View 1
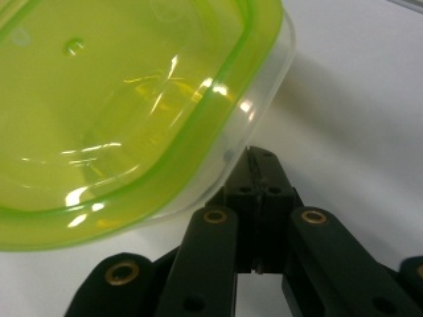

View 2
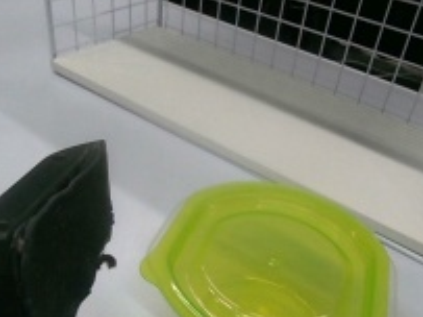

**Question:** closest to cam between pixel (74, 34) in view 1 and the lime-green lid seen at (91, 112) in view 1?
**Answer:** The lime-green lid seen at (91, 112) in view 1.

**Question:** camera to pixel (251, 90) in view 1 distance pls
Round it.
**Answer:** 13 centimetres.

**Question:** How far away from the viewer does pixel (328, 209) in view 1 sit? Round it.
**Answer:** 11 centimetres.

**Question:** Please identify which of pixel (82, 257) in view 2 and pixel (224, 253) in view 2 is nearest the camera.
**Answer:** Pixel (82, 257) in view 2.

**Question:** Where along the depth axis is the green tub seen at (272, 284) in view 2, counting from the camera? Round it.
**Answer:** 19 centimetres.

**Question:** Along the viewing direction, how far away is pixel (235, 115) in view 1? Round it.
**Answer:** 12 centimetres.

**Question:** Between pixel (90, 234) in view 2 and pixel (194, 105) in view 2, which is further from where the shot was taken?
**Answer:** Pixel (194, 105) in view 2.

